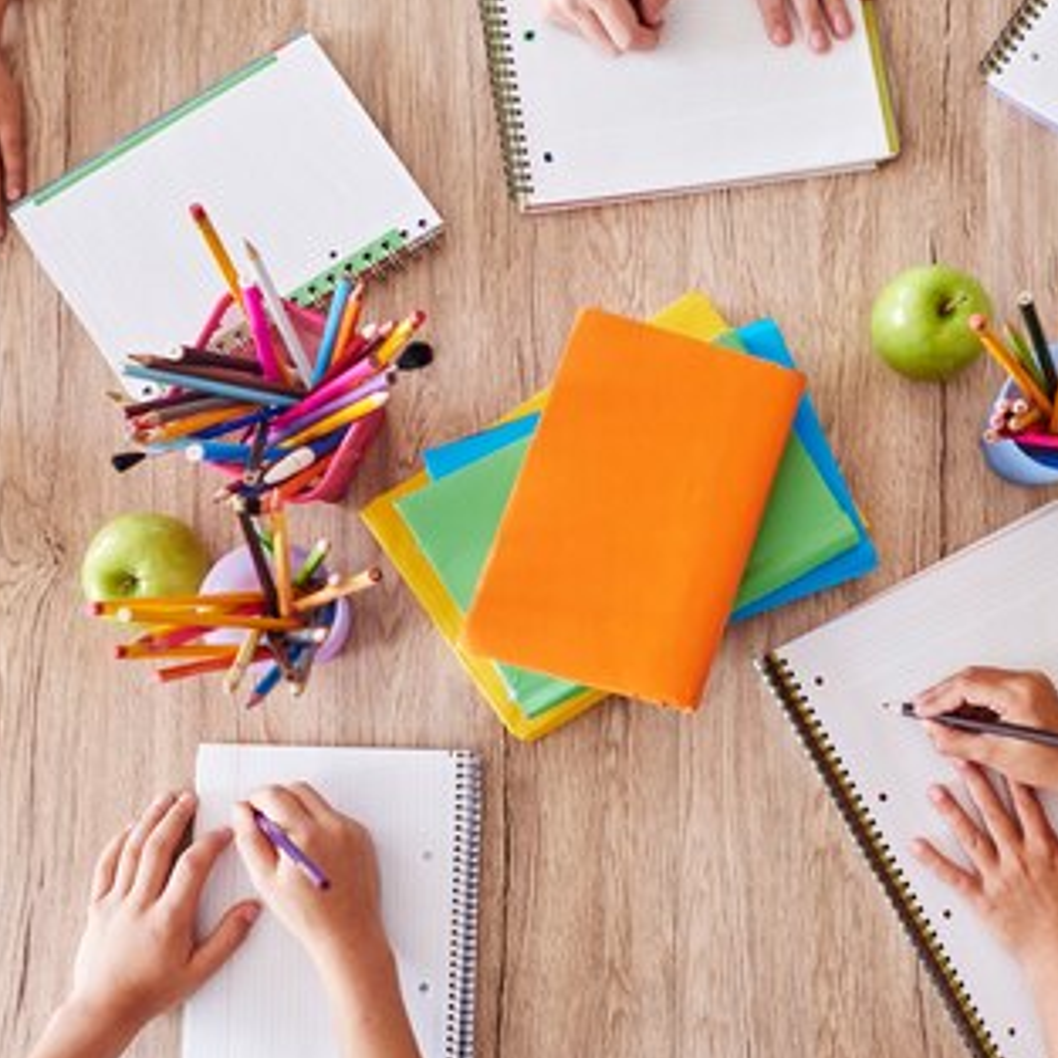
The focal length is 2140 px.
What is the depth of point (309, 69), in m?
1.321
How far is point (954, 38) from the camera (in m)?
1.327
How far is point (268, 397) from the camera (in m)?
1.121
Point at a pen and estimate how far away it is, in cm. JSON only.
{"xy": [1039, 735], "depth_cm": 120.7}
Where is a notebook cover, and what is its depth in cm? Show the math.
Position in the image: (633, 512)
Edge pixels: (569, 677), (701, 343)
Size in the image = sqrt((701 - 569)**2 + (677 - 343)**2) = 359 px
True size ~ 20.1 cm
Depth = focal length * true size / size in the image = 2140 * 20.1 / 359 = 119.8 cm
